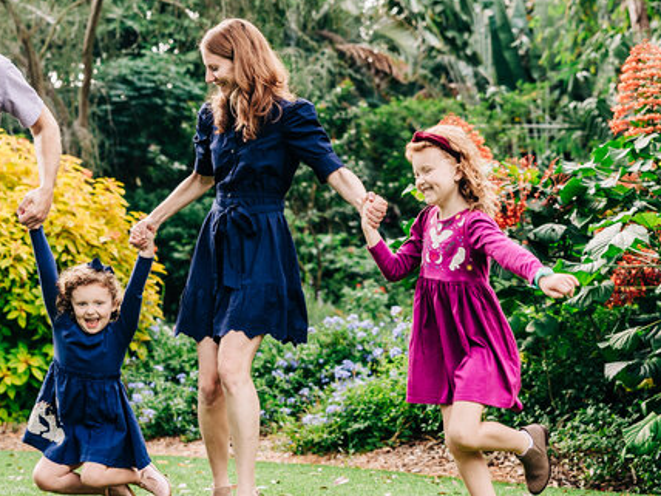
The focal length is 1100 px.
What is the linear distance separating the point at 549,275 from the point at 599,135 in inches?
338

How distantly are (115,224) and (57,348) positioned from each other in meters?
3.72

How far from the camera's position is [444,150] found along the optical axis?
3773 mm

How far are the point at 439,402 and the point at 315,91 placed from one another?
8.25m

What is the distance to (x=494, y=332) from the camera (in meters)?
3.72

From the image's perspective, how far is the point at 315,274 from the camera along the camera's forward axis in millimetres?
12059

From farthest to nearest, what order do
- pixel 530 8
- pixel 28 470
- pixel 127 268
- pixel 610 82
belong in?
1. pixel 530 8
2. pixel 610 82
3. pixel 127 268
4. pixel 28 470

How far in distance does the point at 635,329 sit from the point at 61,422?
8.05 ft

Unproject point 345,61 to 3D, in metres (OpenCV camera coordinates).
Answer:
(0.20, -2.55, 14.96)

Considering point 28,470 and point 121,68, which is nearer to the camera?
point 28,470

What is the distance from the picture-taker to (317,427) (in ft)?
21.6

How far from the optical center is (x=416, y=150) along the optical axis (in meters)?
3.80

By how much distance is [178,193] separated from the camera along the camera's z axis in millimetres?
4155

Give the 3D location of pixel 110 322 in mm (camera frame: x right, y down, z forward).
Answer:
(-871, 293, 4341)

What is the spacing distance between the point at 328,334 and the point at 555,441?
282cm

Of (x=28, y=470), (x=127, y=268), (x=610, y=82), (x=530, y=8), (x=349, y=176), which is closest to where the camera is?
(x=349, y=176)

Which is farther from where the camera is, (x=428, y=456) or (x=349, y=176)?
(x=428, y=456)

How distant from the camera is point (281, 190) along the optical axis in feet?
13.0

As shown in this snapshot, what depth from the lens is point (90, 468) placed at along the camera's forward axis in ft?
13.8

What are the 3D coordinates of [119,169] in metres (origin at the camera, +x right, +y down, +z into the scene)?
(-2.39, -0.89, 12.36)

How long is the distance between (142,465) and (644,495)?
220cm

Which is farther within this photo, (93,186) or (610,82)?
(610,82)

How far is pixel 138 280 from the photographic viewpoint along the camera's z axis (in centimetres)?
407
